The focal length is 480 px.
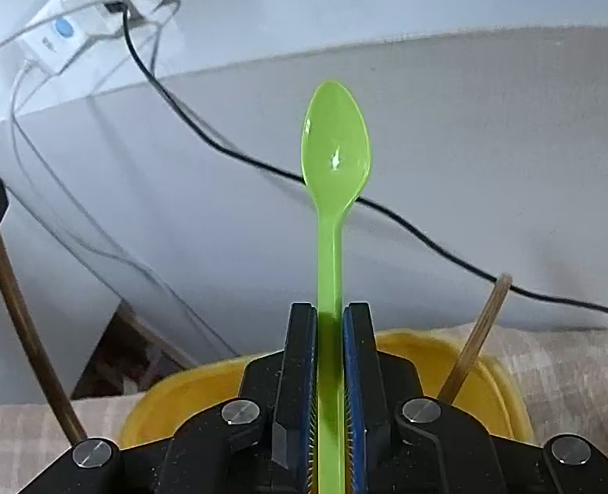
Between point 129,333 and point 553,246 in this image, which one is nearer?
point 553,246

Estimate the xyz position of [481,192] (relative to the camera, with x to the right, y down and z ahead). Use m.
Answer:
(0.085, -0.025, 0.220)

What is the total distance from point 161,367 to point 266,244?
1.530ft

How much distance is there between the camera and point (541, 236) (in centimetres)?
22.8

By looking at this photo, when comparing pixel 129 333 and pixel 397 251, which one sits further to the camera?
pixel 129 333

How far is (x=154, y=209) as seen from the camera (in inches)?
14.74

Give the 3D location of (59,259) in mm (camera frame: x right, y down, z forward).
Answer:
(-302, 22, 542)

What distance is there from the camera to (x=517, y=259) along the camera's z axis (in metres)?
0.25

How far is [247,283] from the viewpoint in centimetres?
42.1

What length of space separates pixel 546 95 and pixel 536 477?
14.9 centimetres

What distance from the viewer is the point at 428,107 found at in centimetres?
19.2

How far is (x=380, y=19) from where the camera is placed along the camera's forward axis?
7.36 inches

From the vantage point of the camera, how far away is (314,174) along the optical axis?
0.453 ft

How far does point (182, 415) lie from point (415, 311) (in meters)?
0.22

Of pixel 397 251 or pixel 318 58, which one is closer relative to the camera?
pixel 318 58

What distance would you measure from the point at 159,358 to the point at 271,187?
20.68 inches

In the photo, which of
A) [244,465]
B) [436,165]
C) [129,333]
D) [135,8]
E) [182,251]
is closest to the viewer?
[244,465]

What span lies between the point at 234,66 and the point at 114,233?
29.5 centimetres

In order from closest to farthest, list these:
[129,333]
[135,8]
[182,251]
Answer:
[135,8], [182,251], [129,333]

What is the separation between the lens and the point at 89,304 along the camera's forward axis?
58.5cm

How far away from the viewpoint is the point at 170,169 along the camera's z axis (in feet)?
1.03

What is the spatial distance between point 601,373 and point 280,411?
0.787ft

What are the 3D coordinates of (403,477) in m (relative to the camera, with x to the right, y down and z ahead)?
(0.015, 0.037, 0.070)
